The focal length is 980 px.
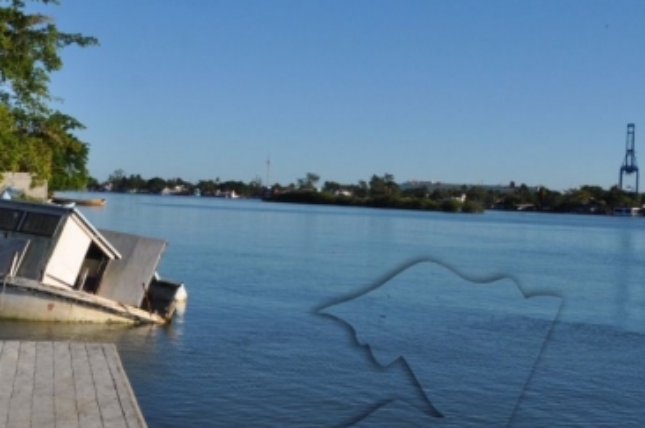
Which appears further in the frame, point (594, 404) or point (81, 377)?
point (594, 404)

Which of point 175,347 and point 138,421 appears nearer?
point 138,421

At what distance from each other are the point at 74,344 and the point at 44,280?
24.2 ft

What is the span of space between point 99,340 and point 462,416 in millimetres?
8439

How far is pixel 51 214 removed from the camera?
21.8 m

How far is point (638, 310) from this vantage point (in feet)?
110

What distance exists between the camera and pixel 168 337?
21.6 meters

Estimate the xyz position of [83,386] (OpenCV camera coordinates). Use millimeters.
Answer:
(-2803, 2028, 11341)

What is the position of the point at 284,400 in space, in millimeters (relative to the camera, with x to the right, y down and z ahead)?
(-597, 2906, 15246)

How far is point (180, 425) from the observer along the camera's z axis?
13016 mm

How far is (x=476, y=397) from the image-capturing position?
1676 centimetres

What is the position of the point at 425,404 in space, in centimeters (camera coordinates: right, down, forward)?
(163, 304, 1581)

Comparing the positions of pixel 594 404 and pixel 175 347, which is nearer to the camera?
pixel 594 404

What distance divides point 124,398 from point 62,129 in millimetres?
49368

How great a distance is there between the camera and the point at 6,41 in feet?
108

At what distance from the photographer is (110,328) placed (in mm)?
21680

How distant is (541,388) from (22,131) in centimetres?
3361

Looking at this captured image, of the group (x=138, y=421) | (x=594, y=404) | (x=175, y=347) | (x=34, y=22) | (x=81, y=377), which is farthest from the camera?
(x=34, y=22)

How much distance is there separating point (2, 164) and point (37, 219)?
24.0 m

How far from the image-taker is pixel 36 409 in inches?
392

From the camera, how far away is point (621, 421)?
15414 millimetres

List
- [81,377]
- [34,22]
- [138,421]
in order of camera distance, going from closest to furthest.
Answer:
1. [138,421]
2. [81,377]
3. [34,22]

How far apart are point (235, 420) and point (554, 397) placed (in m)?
6.36
